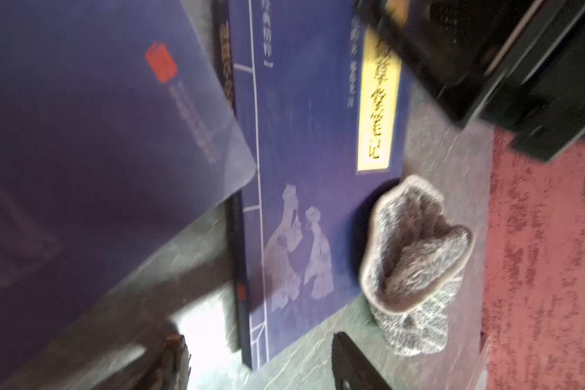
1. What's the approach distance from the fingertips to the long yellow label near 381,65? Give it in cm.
10.3
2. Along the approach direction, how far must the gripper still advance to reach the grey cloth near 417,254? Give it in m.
0.067
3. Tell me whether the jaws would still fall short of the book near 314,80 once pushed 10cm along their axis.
no
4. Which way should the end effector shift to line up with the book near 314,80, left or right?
right
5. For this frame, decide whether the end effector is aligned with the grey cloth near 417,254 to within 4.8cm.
no
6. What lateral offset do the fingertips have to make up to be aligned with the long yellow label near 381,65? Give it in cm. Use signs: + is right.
+7.3
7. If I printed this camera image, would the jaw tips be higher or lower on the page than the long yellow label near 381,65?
lower
